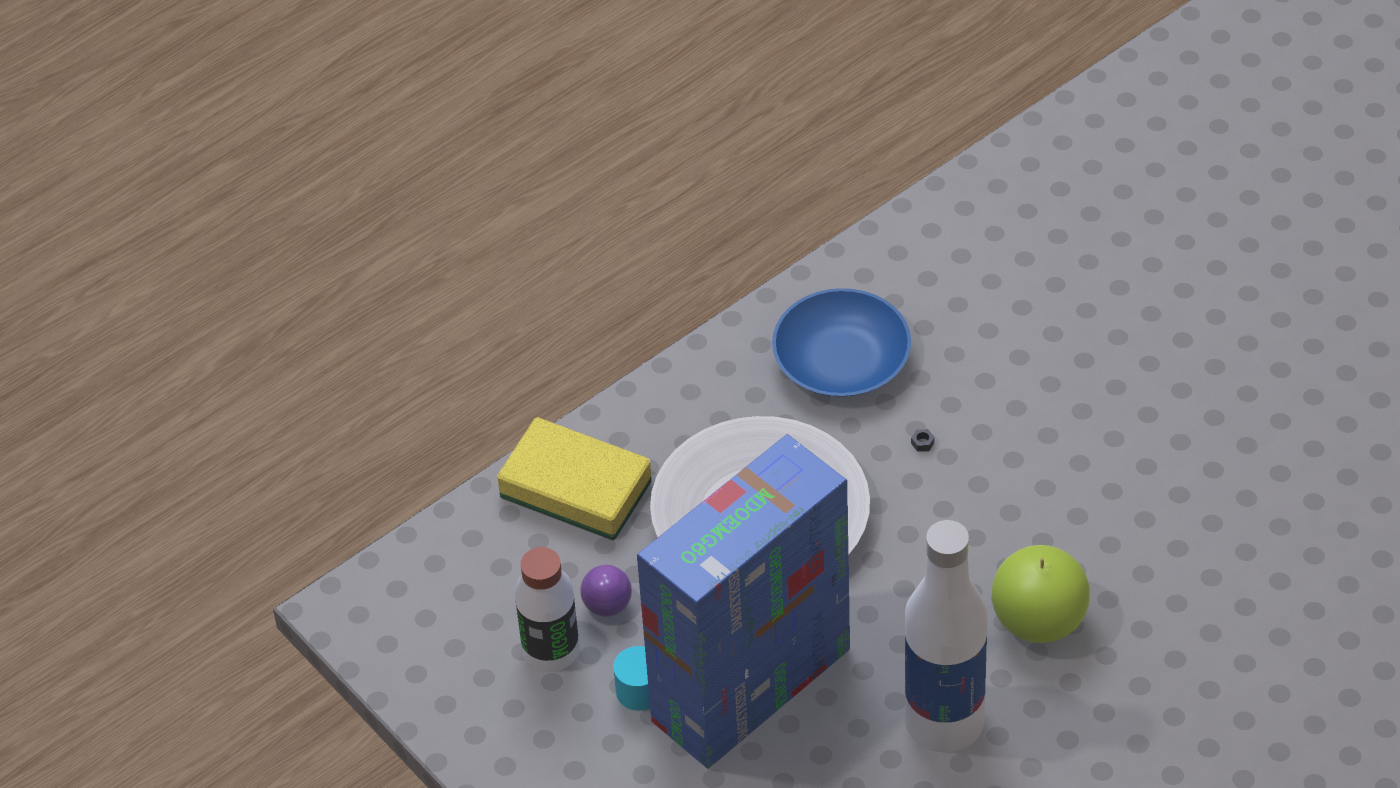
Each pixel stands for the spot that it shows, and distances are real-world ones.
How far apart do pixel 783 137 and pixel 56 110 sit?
0.811 m

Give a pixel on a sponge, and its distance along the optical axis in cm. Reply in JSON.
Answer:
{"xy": [574, 478], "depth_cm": 308.9}

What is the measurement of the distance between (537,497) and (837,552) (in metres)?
0.299

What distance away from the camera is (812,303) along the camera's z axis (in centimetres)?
320.5

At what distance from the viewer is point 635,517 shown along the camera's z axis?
10.167ft

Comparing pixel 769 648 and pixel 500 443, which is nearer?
pixel 769 648

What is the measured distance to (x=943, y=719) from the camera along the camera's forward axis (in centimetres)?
291.6

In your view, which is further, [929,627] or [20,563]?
[20,563]

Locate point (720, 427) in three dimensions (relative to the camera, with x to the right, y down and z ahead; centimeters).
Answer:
(1.6, 2.7, 312.5)

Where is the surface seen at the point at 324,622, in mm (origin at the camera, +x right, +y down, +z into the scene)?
(-291, 177, 3047)

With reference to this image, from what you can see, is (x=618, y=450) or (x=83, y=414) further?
(x=83, y=414)

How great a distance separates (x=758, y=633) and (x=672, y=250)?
1374 mm

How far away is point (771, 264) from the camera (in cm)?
419.5

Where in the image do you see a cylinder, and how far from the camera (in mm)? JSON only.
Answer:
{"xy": [632, 678], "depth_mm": 2963}

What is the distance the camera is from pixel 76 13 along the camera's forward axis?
175.94 inches

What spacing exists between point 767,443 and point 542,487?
0.605 ft

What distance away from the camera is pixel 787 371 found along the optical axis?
10.354 feet

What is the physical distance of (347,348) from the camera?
4145 mm

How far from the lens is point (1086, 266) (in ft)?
10.636
